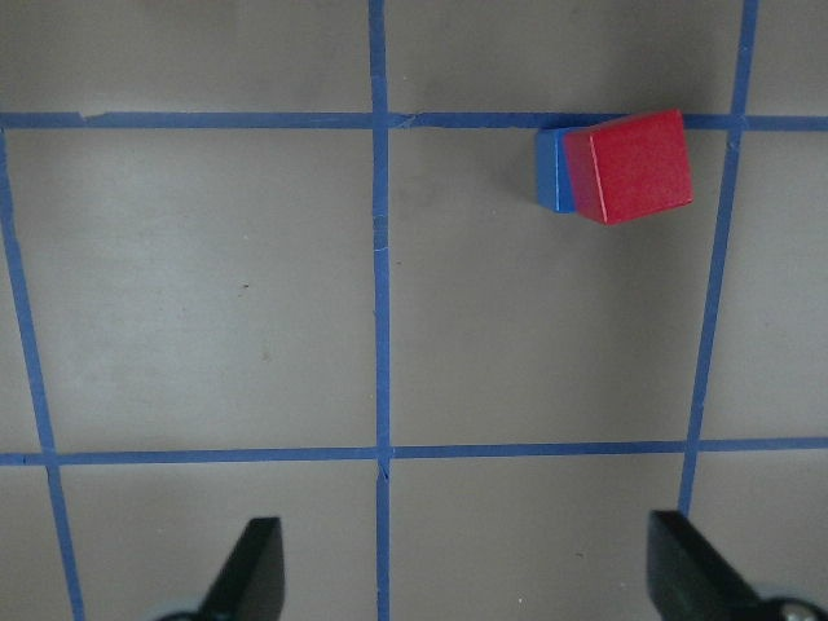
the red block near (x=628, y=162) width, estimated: 62 mm.
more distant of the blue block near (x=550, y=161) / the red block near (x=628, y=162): The blue block.
